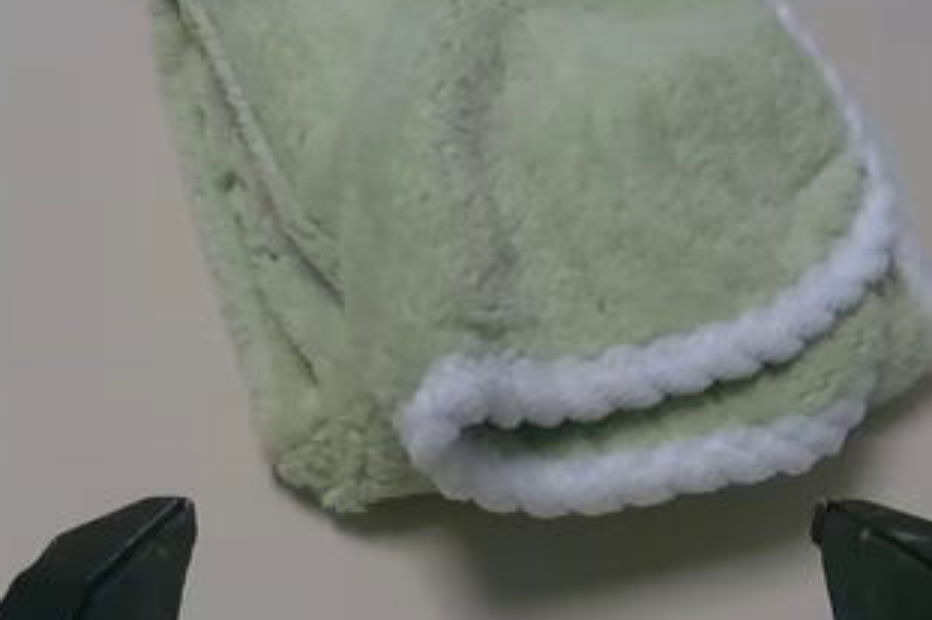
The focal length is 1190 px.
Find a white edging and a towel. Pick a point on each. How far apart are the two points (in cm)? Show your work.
White edging: at (468, 393), depth ≈ 17.8 cm
Towel: at (549, 208), depth ≈ 20.2 cm
Offset across the image ≈ 3.6 cm
Depth offset = 20.2 - 17.8 = 2.4 cm
Distance = sqrt(offset across the image^2 + depth offset^2) = sqrt(3.6^2 + 2.4^2) = 4.3 cm
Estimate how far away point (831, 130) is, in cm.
21.9
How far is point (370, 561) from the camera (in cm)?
21.4
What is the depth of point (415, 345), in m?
0.187
